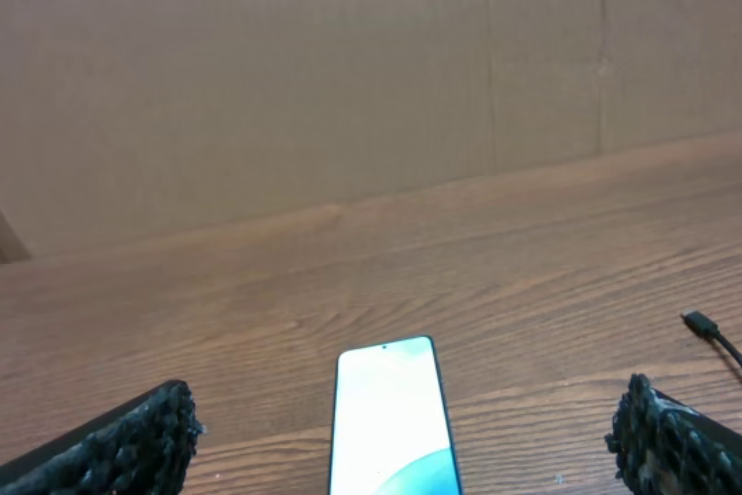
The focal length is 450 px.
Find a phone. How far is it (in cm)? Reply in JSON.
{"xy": [392, 455], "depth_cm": 26.3}
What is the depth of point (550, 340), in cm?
33.4
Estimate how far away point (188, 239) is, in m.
0.597
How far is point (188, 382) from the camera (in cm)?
35.7
